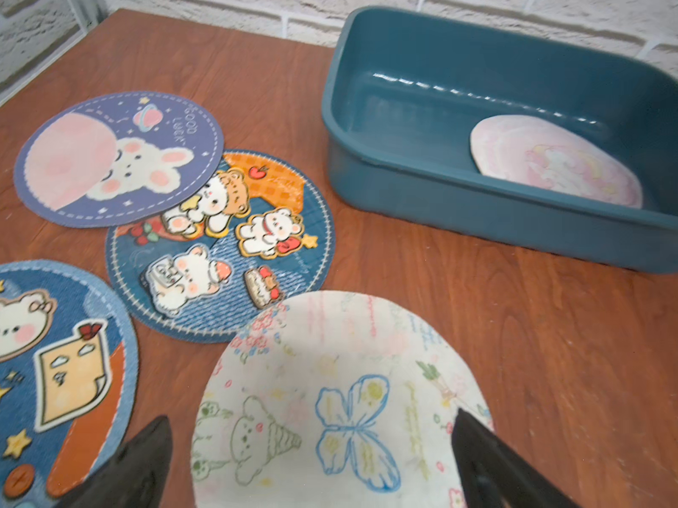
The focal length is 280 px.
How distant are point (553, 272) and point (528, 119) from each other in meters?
0.20

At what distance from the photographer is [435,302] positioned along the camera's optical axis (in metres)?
0.23

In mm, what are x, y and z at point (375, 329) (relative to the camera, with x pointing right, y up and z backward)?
(25, -51, -206)

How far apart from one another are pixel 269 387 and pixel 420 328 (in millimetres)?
112

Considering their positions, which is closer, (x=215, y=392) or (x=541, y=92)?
(x=215, y=392)

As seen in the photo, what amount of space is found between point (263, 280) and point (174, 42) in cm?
36.1

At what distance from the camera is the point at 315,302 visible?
208mm

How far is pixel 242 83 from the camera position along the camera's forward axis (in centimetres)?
33.9

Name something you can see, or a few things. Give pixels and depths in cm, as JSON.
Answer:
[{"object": "white butterfly coaster", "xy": [345, 395], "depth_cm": 18.1}]

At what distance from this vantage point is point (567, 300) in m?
0.25

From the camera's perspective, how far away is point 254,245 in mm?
224

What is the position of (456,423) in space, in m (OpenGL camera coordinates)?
(0.037, -0.051, -0.094)

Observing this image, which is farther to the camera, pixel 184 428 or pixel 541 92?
pixel 541 92

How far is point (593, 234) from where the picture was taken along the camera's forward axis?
0.23 m

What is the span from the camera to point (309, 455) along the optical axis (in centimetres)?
16.1

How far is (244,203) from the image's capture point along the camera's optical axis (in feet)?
0.80

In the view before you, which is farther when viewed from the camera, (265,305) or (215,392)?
(265,305)

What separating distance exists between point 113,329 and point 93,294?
1.24 inches
